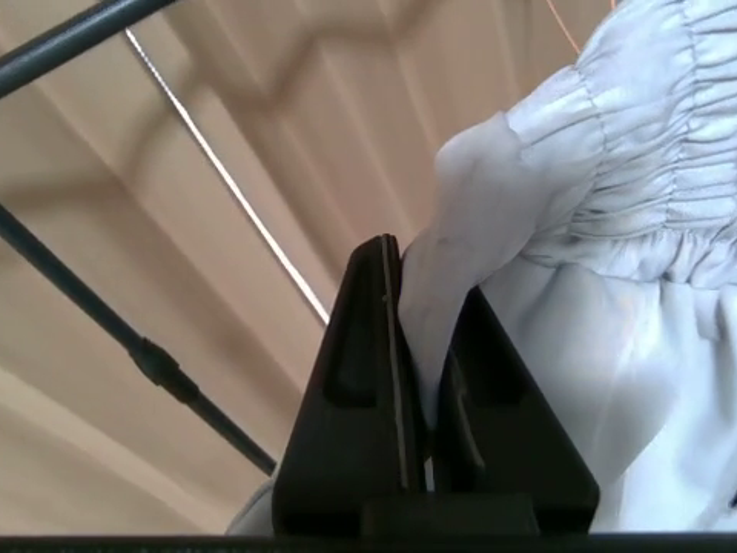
1. is the spot at (160, 277) further away than 100 centimeters from cam
Write 1 for yes and 0 for no.
0
2. Say the depth of the spot at (255, 154). Tell me briefly.
Around 60.7 centimeters.
3. How far does the spot at (54, 145) lie from the point of view of this shot? Tell me briefly.
Somewhere near 56.3 centimeters.
